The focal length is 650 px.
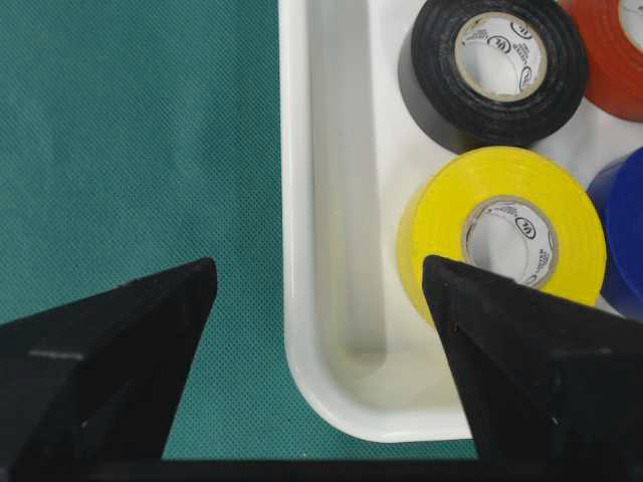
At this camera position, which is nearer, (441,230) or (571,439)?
(571,439)

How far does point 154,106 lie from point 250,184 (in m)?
0.05

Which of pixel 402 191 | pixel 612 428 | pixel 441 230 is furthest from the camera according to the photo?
pixel 402 191

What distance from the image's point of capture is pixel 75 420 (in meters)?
0.09

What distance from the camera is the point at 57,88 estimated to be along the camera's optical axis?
0.24 m

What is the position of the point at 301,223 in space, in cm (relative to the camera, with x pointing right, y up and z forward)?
(-0.4, 0.8, 19.7)

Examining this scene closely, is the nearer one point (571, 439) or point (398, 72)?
point (571, 439)

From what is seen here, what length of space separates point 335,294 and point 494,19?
0.12m

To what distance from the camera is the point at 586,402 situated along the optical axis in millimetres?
78

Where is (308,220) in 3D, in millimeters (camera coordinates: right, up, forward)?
(-2, 9, 198)

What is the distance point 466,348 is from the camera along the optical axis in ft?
0.43

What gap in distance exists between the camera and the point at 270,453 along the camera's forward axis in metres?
0.23

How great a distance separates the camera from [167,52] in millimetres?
249

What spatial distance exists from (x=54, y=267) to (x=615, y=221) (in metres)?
0.20

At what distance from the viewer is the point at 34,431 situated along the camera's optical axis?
0.258 feet

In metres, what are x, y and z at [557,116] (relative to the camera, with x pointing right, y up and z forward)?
(0.090, 0.050, 0.246)

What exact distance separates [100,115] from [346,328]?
4.69 inches

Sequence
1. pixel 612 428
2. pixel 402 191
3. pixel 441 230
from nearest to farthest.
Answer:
pixel 612 428 → pixel 441 230 → pixel 402 191

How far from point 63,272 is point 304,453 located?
10.5 centimetres

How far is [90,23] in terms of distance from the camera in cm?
24.7

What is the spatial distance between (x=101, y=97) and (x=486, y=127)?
143mm

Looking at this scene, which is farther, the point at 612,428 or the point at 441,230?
the point at 441,230

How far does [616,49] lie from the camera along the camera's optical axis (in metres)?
0.26
